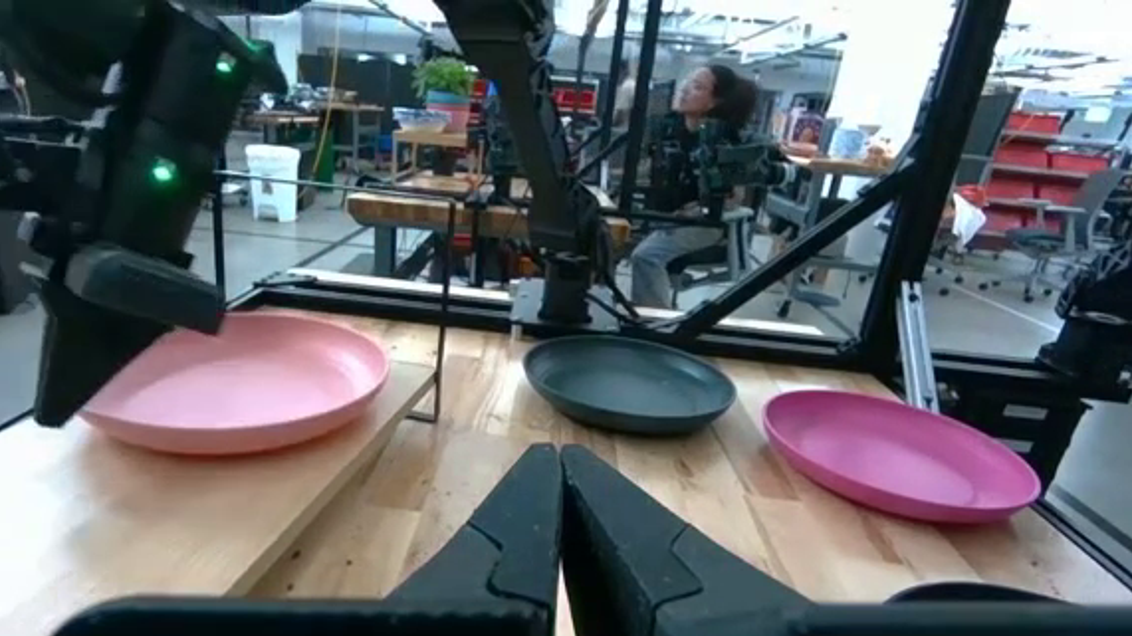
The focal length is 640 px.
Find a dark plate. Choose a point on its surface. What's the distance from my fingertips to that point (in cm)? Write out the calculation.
Where the fingertips would meet: at (565, 474), depth: about 11.0 cm
Dark plate: at (627, 385), depth: about 63.6 cm
Forward = object depth - fingertip depth = 63.6 - 11.0 = 52.6 cm
Right of the fingertips: about 11.0 cm
Down from the fingertips: about 0.4 cm
Distance = sqrt(forward^2 + right^2 + down^2) = sqrt(52.6^2 + 11.0^2 + 0.4^2) = 53.7 cm
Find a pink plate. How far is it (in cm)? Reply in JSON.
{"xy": [248, 389], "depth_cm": 46.2}
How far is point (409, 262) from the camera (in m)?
2.131
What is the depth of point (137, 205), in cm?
29.4
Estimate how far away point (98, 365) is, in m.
0.318
